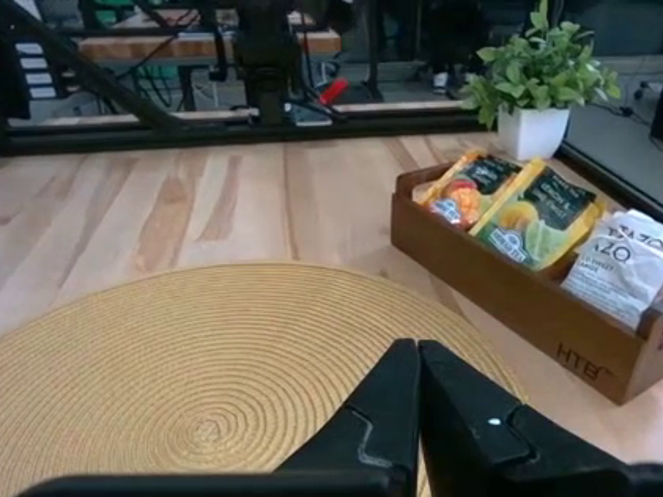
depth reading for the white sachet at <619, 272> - 29 centimetres
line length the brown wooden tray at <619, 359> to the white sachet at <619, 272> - 5 centimetres
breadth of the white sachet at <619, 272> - 5 centimetres
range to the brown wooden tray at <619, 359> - 29 centimetres
